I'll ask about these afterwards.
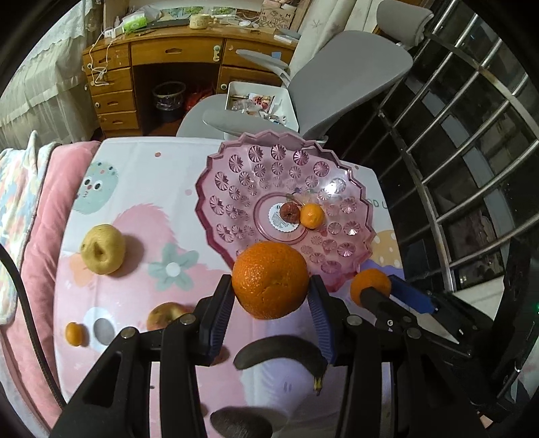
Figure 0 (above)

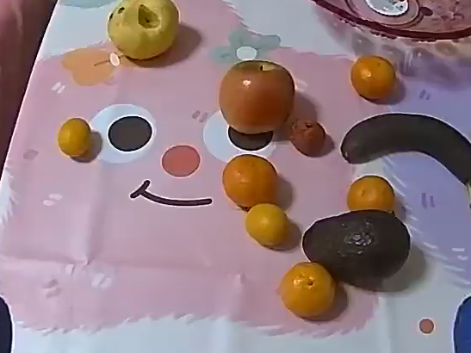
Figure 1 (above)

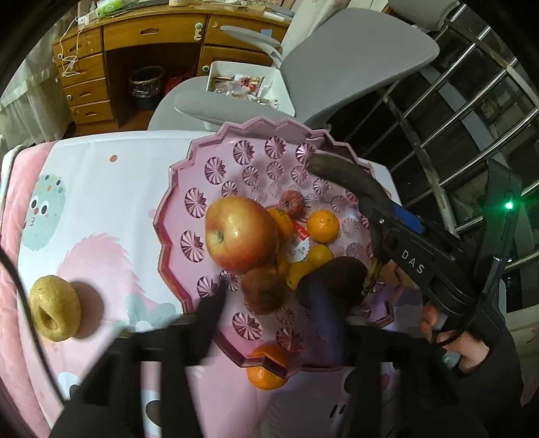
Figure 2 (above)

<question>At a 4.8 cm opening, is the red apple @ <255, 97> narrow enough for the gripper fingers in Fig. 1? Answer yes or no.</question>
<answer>No.</answer>
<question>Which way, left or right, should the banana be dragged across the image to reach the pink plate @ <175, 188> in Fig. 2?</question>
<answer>left</answer>
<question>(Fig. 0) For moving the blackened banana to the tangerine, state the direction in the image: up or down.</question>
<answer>up</answer>
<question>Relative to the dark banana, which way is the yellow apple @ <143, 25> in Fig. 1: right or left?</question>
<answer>left</answer>
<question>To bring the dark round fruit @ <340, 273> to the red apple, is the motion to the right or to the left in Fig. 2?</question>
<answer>left</answer>
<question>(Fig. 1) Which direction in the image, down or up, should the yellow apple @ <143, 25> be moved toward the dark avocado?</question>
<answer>down</answer>
